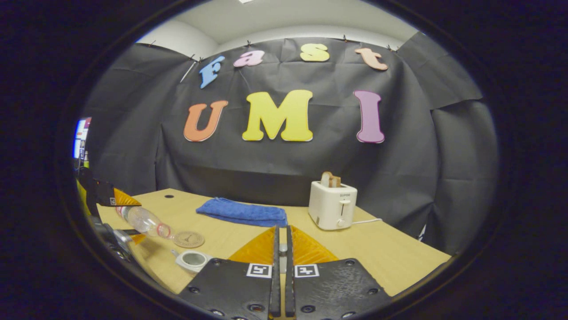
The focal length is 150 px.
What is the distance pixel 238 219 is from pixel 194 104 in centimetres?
88.0

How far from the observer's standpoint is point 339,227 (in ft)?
1.34

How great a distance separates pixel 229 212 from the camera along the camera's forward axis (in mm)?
475

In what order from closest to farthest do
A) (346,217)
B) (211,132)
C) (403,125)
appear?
1. (346,217)
2. (403,125)
3. (211,132)

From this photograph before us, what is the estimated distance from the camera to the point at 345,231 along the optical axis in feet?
1.31

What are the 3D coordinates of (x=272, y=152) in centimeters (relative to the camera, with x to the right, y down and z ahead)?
(-6.6, -5.7, 65.4)

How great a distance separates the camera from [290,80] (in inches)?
26.47

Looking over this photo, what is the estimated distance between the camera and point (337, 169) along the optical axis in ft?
1.99

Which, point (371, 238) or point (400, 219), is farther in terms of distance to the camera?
point (400, 219)

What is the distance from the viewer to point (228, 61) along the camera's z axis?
30.06 inches

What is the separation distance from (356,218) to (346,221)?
0.447 ft

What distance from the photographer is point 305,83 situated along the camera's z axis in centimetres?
65.5

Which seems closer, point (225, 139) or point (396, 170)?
point (396, 170)

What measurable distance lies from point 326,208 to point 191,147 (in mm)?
780

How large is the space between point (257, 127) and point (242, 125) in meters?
0.08

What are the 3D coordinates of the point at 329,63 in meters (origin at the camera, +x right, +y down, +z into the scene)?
(0.265, -0.688, 0.632)

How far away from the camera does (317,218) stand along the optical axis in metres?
0.46

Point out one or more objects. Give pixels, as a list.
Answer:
- teapot [192, 259]
